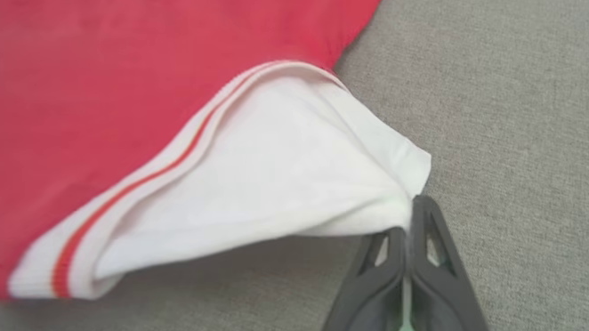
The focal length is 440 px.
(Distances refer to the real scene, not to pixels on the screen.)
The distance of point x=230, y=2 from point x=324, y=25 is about 7.5 cm.
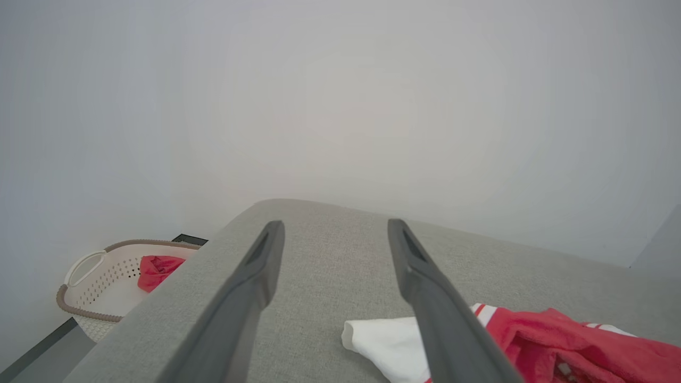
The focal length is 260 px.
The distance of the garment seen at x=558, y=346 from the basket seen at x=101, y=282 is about 83.1 cm.
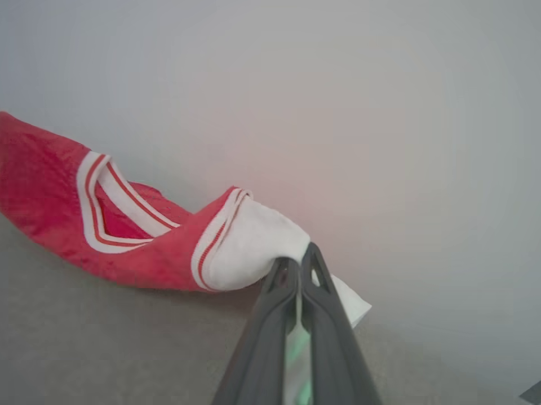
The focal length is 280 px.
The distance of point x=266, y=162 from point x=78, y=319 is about 28.7 cm.
